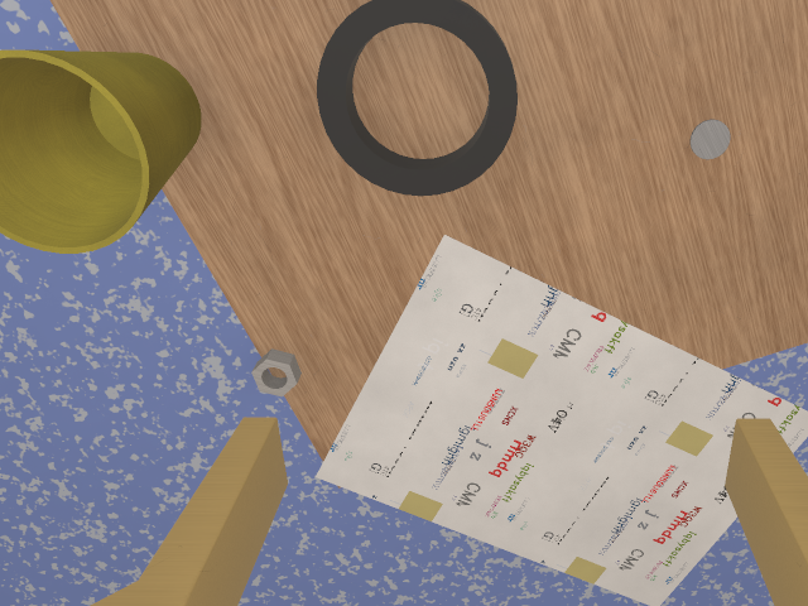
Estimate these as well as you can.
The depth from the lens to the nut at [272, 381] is 47 centimetres.
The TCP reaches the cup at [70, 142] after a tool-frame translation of 23 centimetres left, 0 centimetres up and 26 centimetres forward.
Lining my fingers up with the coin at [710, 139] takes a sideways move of 12 centimetres right.
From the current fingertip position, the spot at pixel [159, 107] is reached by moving 16 centimetres left, 3 centimetres up and 22 centimetres forward.
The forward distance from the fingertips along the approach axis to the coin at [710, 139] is 30 centimetres.
